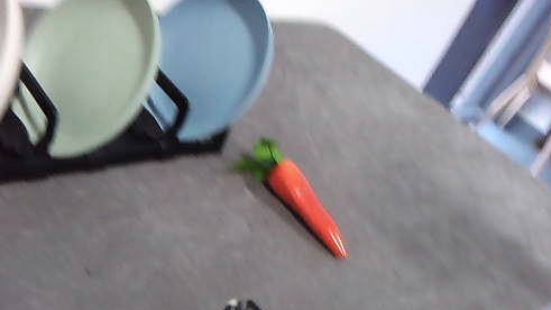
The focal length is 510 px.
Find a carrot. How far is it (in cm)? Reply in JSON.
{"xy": [267, 164], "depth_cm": 63.6}
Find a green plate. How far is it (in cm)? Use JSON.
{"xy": [92, 52], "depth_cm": 55.2}
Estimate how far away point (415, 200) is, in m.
0.734
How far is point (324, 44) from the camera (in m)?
1.085
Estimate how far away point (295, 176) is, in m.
0.614
